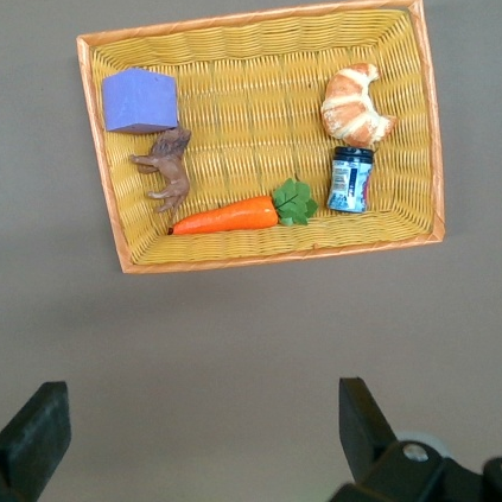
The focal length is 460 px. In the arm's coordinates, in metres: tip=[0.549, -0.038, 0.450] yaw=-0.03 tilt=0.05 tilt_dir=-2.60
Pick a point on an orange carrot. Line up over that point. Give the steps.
Orange carrot: at (223, 214)
Where the gripper would land: (238, 218)
Offset right in the image ≈ -0.019 m
Offset up in the image ≈ 0.005 m
Image right, in the arm's axes = (cos(yaw), sin(yaw)) = (cos(-0.03), sin(-0.03)) = (1.000, -0.030)
Image up, in the arm's axes = (-sin(yaw), cos(yaw)) = (0.030, 1.000)
Move = offset right × image right + offset up × image up = -0.019 × (1.000, -0.030) + 0.005 × (0.030, 1.000) = (-0.019, 0.006) m
Target = tip + move = (0.549, -0.038) + (-0.019, 0.006) = (0.530, -0.032) m
Distance to move = √((-0.019)² + 0.006²) = 0.01992 m
Lined up before the move (within 0.02 m)? 0.01992 < 0.02, so yes
